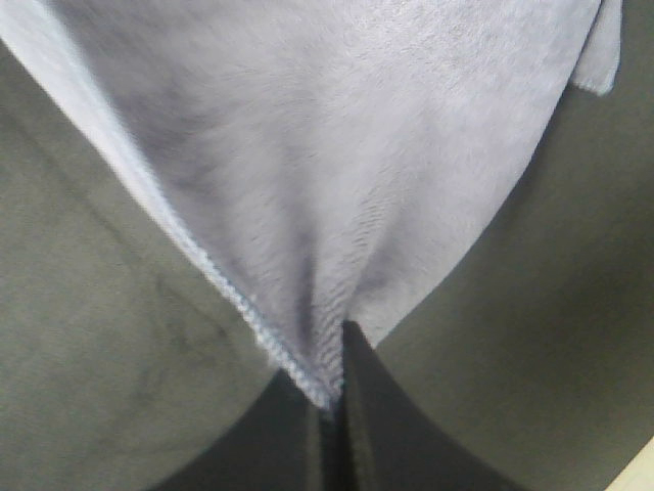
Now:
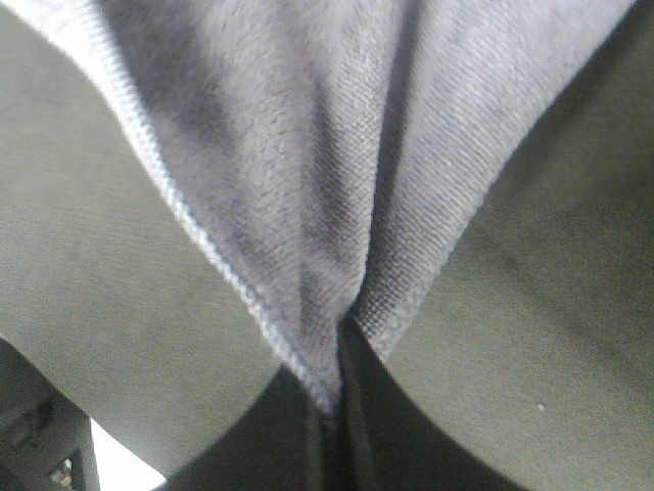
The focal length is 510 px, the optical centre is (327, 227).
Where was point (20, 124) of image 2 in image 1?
out of view
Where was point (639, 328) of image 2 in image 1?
out of view
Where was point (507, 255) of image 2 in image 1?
hidden
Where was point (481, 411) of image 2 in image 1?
out of view
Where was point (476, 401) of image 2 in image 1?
out of view
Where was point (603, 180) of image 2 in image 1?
hidden
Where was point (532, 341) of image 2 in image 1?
out of view
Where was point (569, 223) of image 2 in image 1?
hidden
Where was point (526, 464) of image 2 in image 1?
out of view
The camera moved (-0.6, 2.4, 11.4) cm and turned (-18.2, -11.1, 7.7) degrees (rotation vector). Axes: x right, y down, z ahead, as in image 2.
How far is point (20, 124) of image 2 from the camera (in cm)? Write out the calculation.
In image 1: out of view, so can't triangulate
Depth by eye ~ 24.6 cm
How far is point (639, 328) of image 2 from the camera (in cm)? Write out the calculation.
In image 1: out of view, so can't triangulate
Depth by eye ~ 19.5 cm
